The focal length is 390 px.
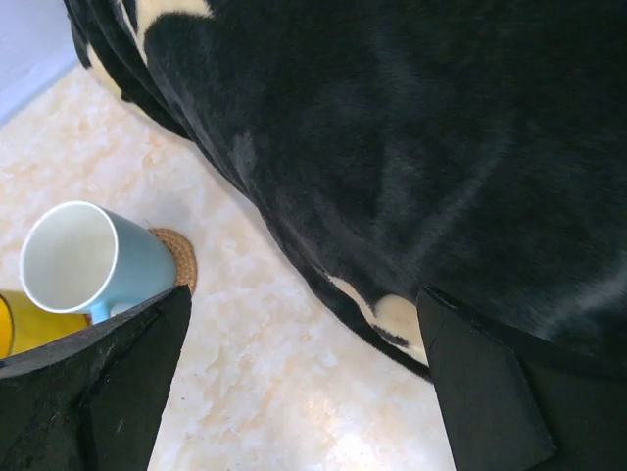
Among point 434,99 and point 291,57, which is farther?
point 291,57

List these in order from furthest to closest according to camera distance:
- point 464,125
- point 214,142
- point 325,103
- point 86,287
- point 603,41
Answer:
point 86,287, point 214,142, point 325,103, point 464,125, point 603,41

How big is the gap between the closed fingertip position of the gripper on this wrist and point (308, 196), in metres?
0.046

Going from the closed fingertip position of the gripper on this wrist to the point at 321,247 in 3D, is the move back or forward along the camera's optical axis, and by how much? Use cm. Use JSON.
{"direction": "forward", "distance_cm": 4.5}

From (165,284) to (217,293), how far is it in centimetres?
4.9

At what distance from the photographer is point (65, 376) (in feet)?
0.239

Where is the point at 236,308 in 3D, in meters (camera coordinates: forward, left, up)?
(0.358, 0.072, -0.065)

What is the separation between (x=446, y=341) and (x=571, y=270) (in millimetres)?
43

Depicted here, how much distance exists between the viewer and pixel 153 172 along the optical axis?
1.346 feet

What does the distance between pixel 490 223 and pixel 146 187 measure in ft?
1.225

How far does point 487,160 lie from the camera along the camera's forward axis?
4.45 inches

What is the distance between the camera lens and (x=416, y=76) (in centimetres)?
11.6

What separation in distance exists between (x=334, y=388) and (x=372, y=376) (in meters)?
0.034

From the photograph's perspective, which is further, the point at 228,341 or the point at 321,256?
the point at 228,341

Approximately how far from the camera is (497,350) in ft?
0.283

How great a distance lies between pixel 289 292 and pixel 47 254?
0.197 meters

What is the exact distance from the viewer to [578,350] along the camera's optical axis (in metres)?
0.127

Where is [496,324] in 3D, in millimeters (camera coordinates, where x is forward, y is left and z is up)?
(101, -48, -23)

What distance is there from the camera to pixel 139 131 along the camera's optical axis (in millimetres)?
426

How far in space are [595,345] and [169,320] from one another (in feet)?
0.459

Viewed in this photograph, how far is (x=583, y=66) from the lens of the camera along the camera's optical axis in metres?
0.094

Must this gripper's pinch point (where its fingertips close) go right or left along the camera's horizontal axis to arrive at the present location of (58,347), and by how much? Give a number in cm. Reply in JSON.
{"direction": "left", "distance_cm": 5.3}

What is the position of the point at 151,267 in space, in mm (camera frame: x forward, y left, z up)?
(310, 131, -23)

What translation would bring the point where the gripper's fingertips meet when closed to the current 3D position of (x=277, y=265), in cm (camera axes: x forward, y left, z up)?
(21.2, 3.0, -0.5)

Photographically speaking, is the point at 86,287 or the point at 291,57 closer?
the point at 291,57

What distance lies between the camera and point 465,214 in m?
0.123

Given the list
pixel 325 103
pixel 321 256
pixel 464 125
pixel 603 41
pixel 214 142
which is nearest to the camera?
pixel 603 41
